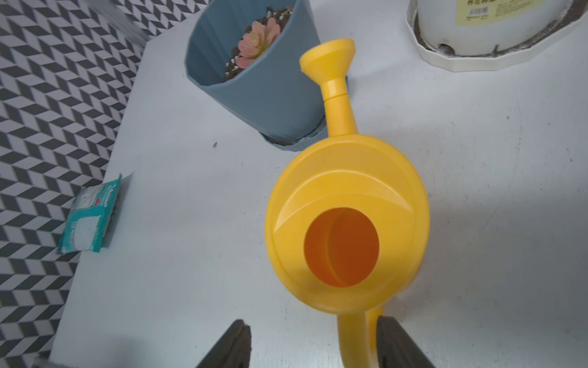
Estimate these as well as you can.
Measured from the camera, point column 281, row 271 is 12.1 centimetres away.
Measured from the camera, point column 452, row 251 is 19.4 centimetres away.
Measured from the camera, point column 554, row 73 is 20.7 centimetres away.
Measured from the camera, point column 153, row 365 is 28.5 centimetres away.
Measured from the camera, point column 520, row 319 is 16.1 centimetres away.
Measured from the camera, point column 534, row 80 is 21.2 centimetres away.
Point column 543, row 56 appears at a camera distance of 21.5 centimetres.
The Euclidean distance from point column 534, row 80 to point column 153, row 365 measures 51.2 centimetres.
